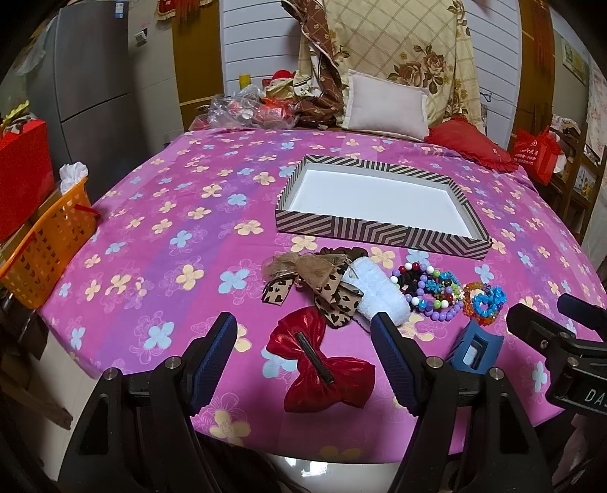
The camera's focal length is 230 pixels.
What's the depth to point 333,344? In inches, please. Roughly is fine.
It's 8 inches away.

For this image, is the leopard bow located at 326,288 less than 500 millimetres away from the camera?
Yes

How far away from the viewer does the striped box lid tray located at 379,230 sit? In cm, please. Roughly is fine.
It's 29 centimetres away.

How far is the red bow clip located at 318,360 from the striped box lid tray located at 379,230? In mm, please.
They're about 186 millimetres apart.

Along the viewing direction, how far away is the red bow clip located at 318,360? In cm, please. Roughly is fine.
The camera is 18 centimetres from the red bow clip located at 318,360.

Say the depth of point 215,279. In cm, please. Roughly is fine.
About 27 centimetres from the camera.

